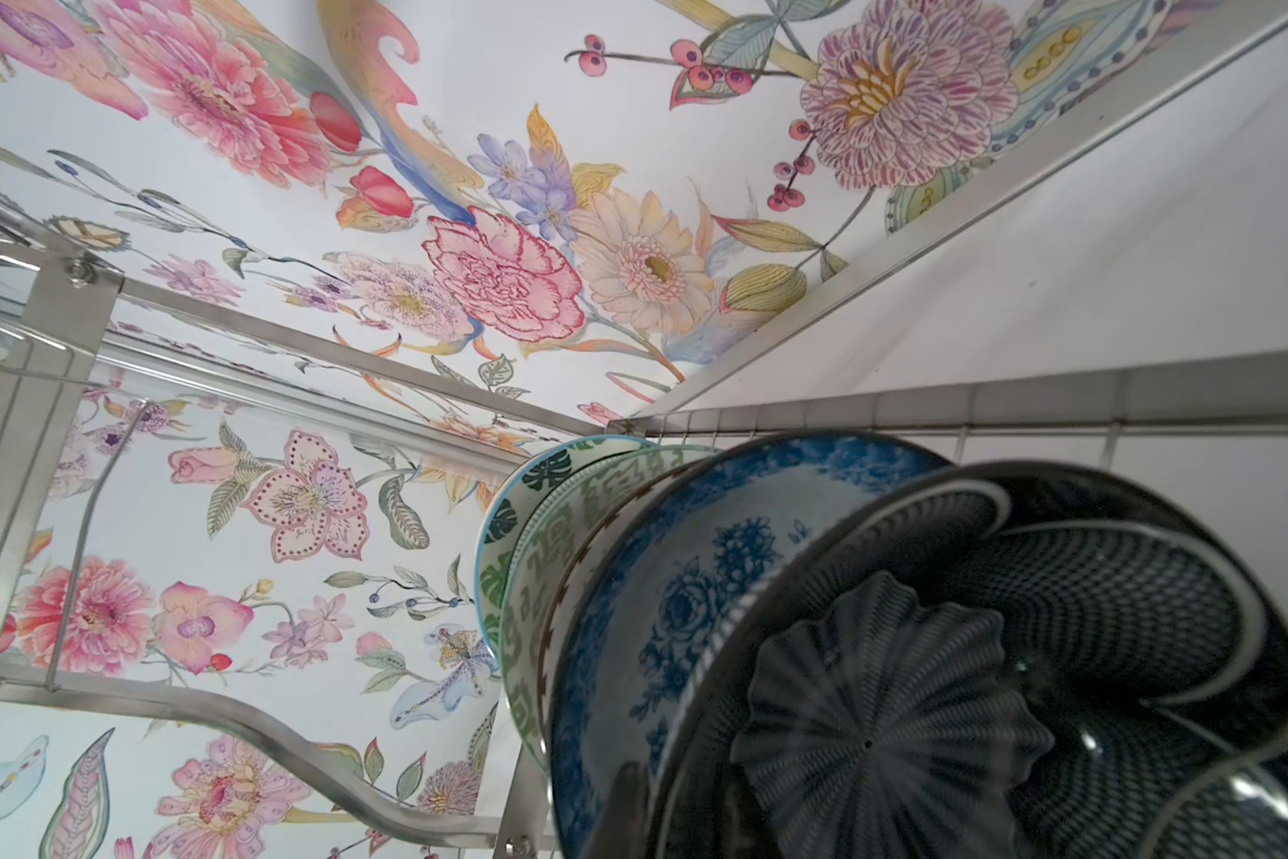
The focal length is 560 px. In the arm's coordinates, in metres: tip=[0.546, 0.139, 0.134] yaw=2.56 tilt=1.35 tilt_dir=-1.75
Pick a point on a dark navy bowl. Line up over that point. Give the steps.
Dark navy bowl: at (1152, 564)
Going straight down, the gripper lands at: (924, 819)
Error right in the picture ≈ 0.061 m
Error up in the picture ≈ 0.028 m
Picture right, in the arm's axes = (cos(yaw), sin(yaw)) = (cos(2.56), sin(2.56)) = (-0.836, 0.549)
Picture up, in the arm's axes = (-sin(yaw), cos(yaw)) = (-0.549, -0.836)
Move = error right × picture right + error up × picture up = 0.061 × (-0.836, 0.549) + 0.028 × (-0.549, -0.836) = (-0.066, 0.010) m
New position = tip + move = (0.546, 0.139) + (-0.066, 0.010) = (0.480, 0.149) m
Length of the move = √((-0.066)² + 0.010²) = 0.067 m
Lined up before the move (within 0.02 m)? 0.067 ≥ 0.02, so no
